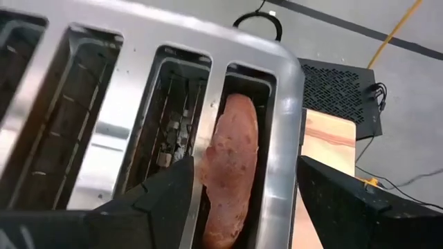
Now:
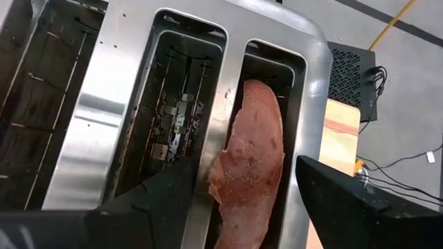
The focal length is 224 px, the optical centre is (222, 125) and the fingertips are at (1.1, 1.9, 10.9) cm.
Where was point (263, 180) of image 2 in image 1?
[239, 166]
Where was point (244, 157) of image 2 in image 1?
[224, 149]
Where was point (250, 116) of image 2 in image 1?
[229, 119]
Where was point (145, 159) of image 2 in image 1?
[151, 164]
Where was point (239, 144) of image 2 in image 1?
[220, 139]
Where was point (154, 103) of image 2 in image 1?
[158, 116]
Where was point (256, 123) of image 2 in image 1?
[234, 123]
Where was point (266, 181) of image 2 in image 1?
[242, 167]
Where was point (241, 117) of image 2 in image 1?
[223, 120]
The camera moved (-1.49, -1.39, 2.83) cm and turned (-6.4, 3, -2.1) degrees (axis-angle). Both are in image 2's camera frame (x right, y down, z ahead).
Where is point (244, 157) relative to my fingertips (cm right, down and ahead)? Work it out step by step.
Same point in image 1: (224, 149)
Lens distortion: small
Without the rotation = (224, 149) rotated by (6.4, -3, 2.1) degrees = (212, 124)
Parallax in y = 124 - 157 = -33 px
Pixels from centre = 124 - 125 = -1 px
Depth = (focal length * move down - pixels from centre * move ahead) / parallax = (224 * (-1.39) - (-1) * 2.83) / (-33) = (-311.36 - (-2.83)) / (-33) = -308.53 / (-33) = 9.3 cm
Right of the camera = (x - centre x) * depth / focal length = (244 - 222) * 9.3 / 224 = 0.9 cm
Down from the camera = (y - centre y) * depth / focal length = (157 - 125) * 9.3 / 224 = 1.3 cm
Offset = (right, down, depth) - fingertips = (0.9, 1.3, 9.3) - (1.1, 1.9, 10.9) = (-0.2, -0.6, -1.6) cm
Is that point where the fingertips would close? maybe
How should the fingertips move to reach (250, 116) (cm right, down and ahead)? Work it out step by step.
Same point in image 1: (229, 119)
Lens distortion: small
Without the rotation = (229, 119) rotated by (6.4, -3, 2.1) degrees = (218, 94)
Parallax in x = 218 - 250 = -32 px
Pixels from centre = 218 - 222 = -4 px
Depth = (focal length * move right - pixels from centre * move ahead) / parallax = (224 * (-1.49) - (-4) * 2.83) / (-32) = (-333.76 - (-11.32)) / (-32) = -322.44 / (-32) = 10.1 cm
Right of the camera = (x - centre x) * depth / focal length = (250 - 222) * 10.1 / 224 = 1.3 cm
Down from the camera = (y - centre y) * depth / focal length = (116 - 125) * 10.1 / 224 = -0.4 cm
Offset = (right, down, depth) - fingertips = (1.3, -0.4, 10.1) - (1.1, 1.9, 10.9) = (0.2, -2.3, -0.8) cm
Is that point where the fingertips would close? no
